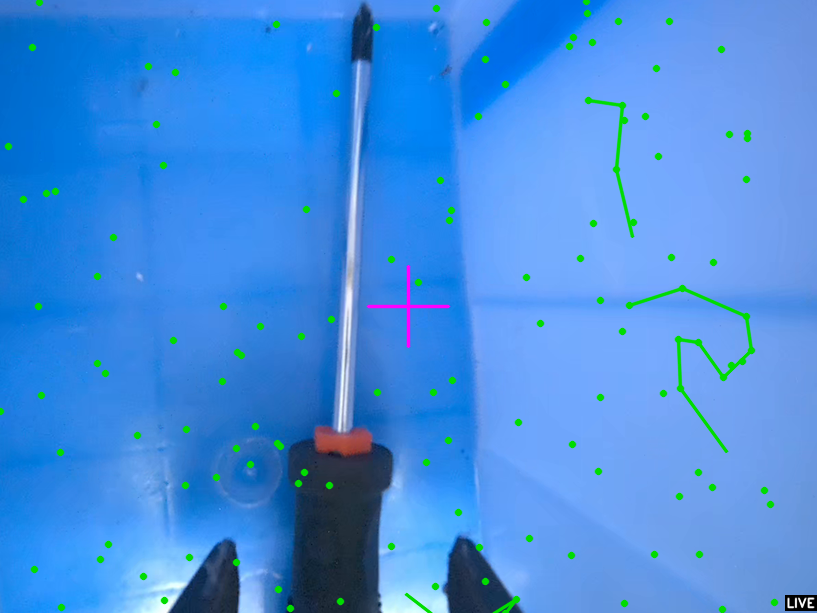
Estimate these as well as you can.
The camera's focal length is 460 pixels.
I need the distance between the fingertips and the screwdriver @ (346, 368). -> 0.045 meters
